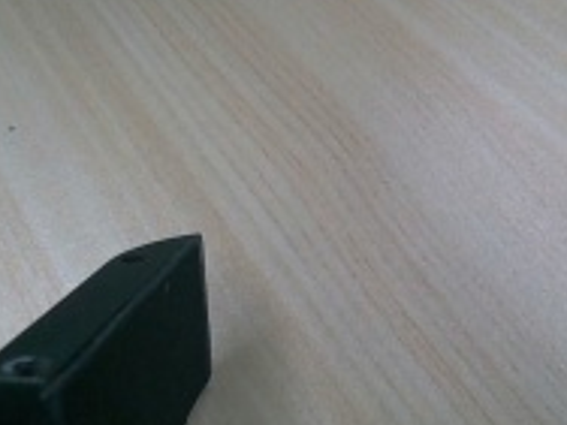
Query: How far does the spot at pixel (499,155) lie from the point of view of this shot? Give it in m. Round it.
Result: 0.14 metres
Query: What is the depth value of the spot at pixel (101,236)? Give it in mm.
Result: 148 millimetres
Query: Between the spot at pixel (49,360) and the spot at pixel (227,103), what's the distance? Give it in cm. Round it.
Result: 10 centimetres
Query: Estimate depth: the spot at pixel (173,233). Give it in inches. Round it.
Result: 6 inches
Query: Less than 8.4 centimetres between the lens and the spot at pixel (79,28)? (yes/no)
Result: no
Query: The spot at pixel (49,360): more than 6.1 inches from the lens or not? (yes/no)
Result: no
